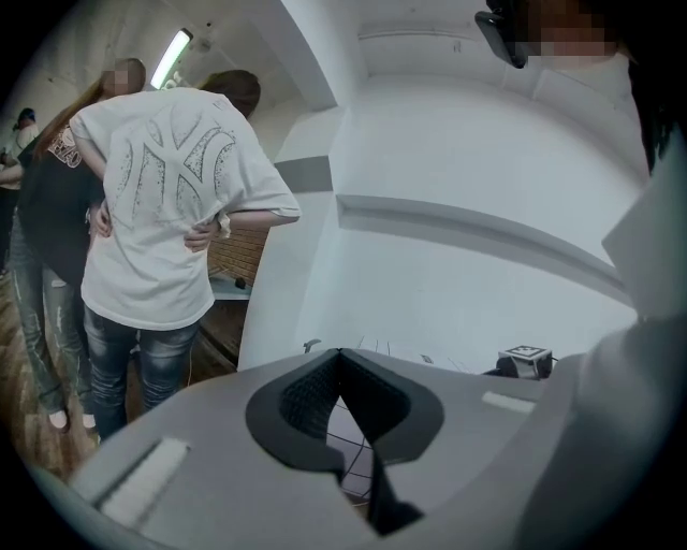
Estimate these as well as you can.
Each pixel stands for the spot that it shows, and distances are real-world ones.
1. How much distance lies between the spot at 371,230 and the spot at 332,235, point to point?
23.9 centimetres.
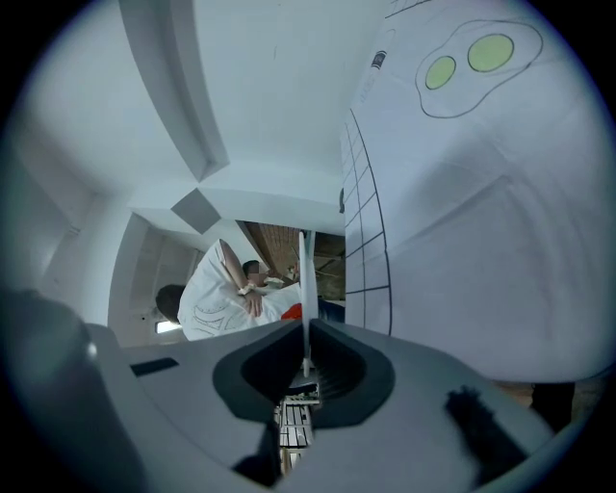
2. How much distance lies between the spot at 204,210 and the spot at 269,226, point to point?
76.2 centimetres.
